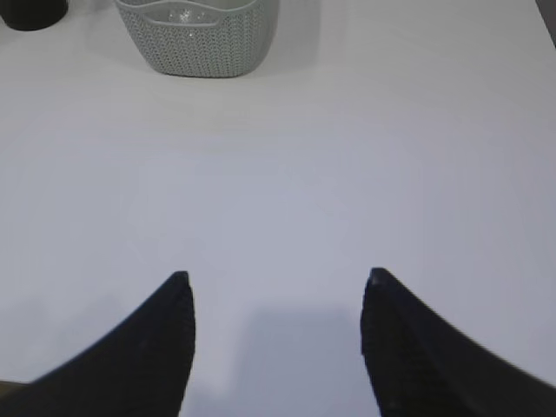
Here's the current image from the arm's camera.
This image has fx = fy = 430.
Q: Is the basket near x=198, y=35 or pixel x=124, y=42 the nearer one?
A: basket near x=198, y=35
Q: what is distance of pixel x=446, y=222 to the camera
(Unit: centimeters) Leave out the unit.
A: 37.4
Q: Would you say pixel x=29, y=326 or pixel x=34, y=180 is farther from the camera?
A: pixel x=34, y=180
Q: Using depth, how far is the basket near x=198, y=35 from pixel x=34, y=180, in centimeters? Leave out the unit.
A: 20.5
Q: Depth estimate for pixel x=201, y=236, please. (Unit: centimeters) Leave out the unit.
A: 36.6
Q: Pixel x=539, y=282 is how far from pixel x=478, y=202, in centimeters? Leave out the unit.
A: 8.1
